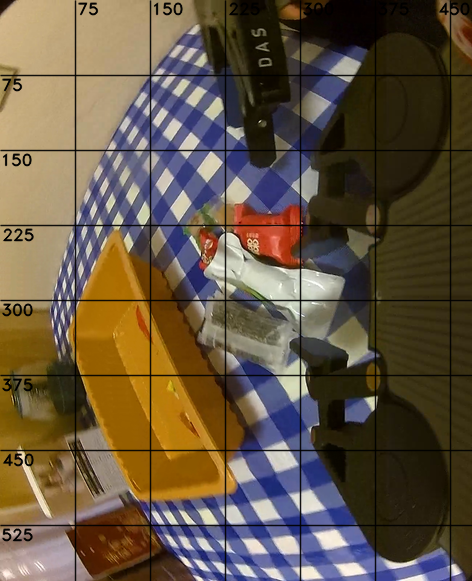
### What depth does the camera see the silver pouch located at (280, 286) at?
0.194 m

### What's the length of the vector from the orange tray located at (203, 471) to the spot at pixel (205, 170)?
0.307 m

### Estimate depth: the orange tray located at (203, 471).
0.221 m

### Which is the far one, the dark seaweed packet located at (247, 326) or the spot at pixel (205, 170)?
The spot at pixel (205, 170)

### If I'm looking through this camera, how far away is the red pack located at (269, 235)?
0.194 m

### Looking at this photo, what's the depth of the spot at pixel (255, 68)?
0.090 m

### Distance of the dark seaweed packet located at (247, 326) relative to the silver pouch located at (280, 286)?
0.043 m

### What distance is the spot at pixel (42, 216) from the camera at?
0.468 m

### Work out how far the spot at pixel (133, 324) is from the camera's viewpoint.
0.357 m

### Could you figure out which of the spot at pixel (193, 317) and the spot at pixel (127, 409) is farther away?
The spot at pixel (127, 409)

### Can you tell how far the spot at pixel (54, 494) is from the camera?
0.282 m

